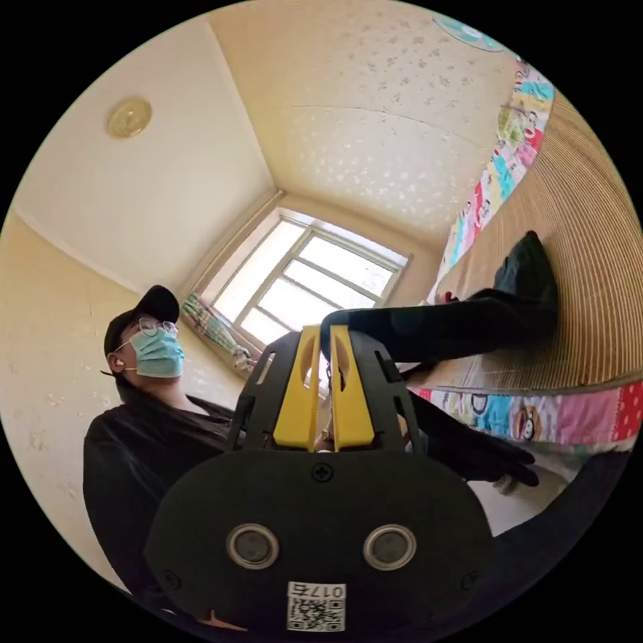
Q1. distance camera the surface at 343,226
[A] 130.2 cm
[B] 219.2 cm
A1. B

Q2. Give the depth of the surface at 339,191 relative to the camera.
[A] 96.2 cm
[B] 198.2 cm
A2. B

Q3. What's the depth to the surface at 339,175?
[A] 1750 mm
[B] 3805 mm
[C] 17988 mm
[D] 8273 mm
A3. A

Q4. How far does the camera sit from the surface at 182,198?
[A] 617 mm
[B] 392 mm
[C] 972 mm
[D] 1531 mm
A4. D

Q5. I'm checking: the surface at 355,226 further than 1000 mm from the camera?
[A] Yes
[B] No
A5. A

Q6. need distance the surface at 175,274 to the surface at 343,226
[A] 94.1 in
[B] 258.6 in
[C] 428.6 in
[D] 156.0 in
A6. A

